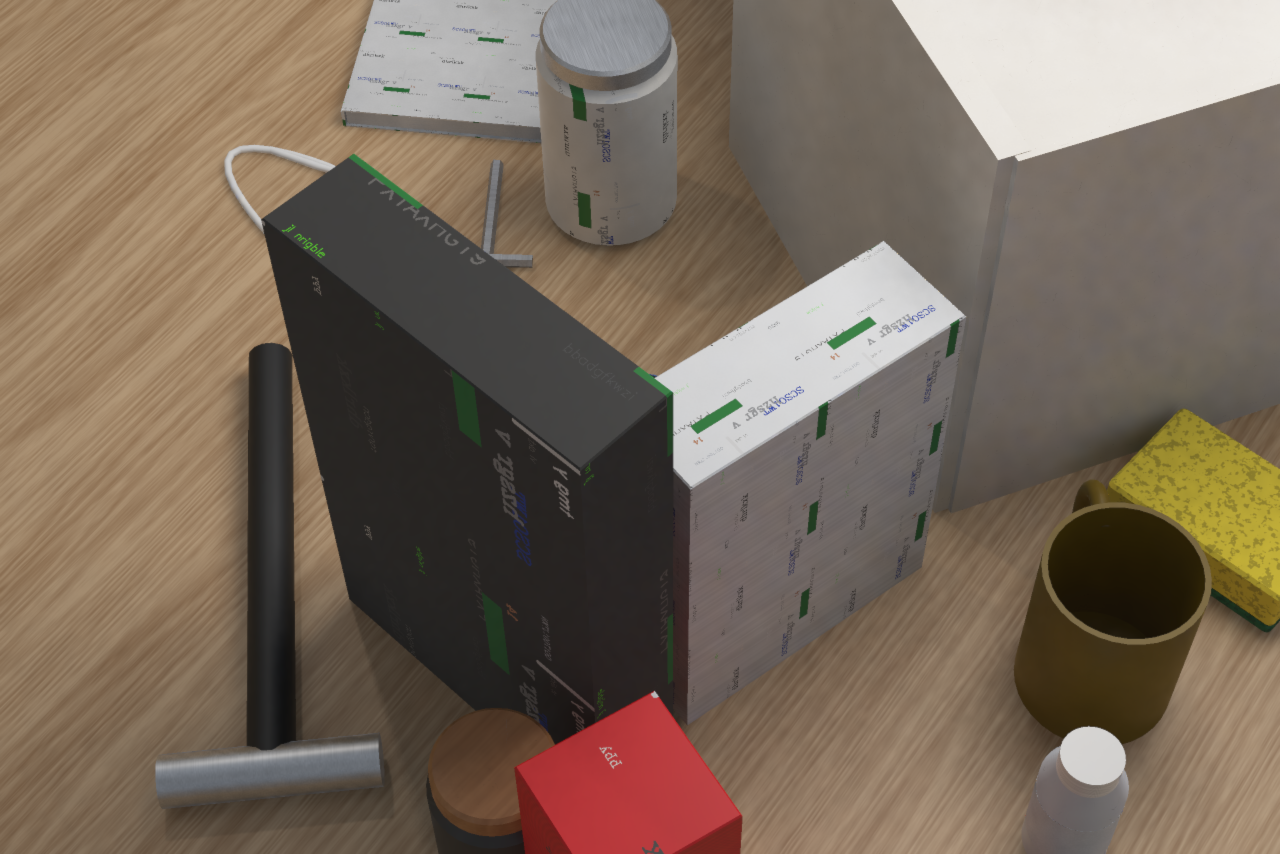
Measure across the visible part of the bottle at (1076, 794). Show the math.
Physical size: about 4.1 cm
Edges: (1035, 782), (1122, 809)
Apparent size = sqrt((1122 - 1035)^2 + (809 - 782)^2) = 91 px
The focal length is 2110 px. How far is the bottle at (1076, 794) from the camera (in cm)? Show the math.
Depth = focal length * physical size / apparent size = 2110 * 4.1 / 91 = 95.1 cm
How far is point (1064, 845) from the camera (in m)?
1.00
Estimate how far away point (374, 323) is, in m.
0.86
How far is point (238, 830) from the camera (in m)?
1.05
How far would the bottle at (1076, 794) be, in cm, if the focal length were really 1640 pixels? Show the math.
Depth = focal length * physical size / apparent size = 1640 * 4.1 / 91 = 73.9 cm
